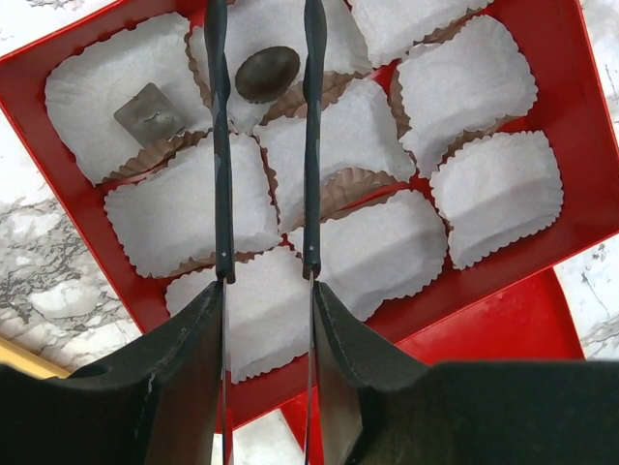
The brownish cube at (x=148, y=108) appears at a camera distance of 21 centimeters.
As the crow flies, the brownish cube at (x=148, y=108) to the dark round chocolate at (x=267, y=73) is 6 centimeters.
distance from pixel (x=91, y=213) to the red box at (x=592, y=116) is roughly 25 centimeters
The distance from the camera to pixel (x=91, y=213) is 20 centimeters.
